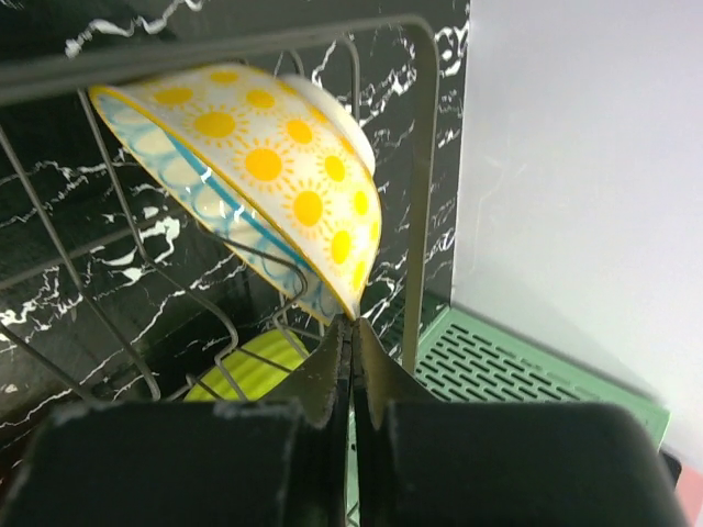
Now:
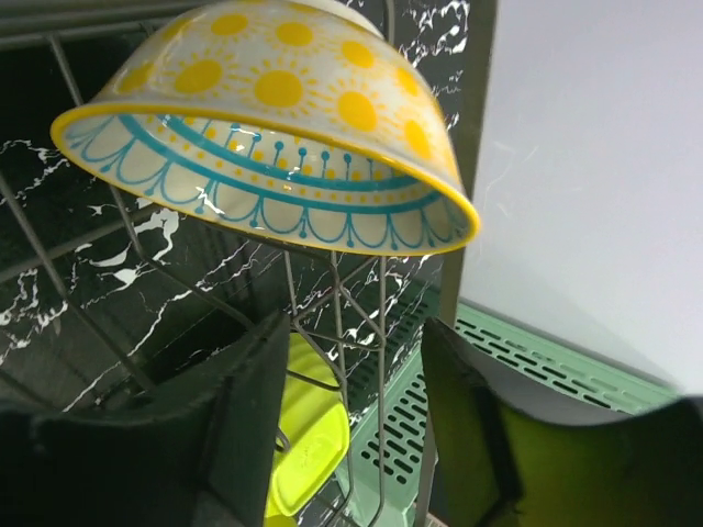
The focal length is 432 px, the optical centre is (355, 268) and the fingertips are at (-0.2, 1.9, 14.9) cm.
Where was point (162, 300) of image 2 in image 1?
[163, 295]
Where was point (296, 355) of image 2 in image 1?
[278, 349]
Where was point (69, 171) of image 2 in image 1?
[88, 187]
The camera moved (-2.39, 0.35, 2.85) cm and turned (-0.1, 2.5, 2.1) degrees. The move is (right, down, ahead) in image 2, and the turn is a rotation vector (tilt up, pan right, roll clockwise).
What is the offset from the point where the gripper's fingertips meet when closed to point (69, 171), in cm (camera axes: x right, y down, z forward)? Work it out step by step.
Match in image 1: (88, 187)
Lens distortion: small
With the camera's turn undone = (88, 187) rotated by (0.1, -2.5, -2.1) degrees = (58, 194)
Disparity in y = 194 - 171 = 23 px
Pixels from centre = 194 - 268 = -74 px
Depth = (focal length * move down - pixels from centre * move ahead) / disparity = (432 * 0.35 - (-74) * 2.85) / 23 = (151.2 - (-210.9)) / 23 = 362.1 / 23 = 15.7 cm
Right of the camera = (x - centre x) * depth / focal length = (69 - 355) * 15.7 / 432 = -10.4 cm
Down from the camera = (y - centre y) * depth / focal length = (171 - 268) * 15.7 / 432 = -3.5 cm
From the fingertips = (right, down, depth) - fingertips = (-10.4, -3.5, 15.7) - (-0.2, 1.9, 14.9) = (-10.2, -5.4, 0.8) cm
Between the fingers? no
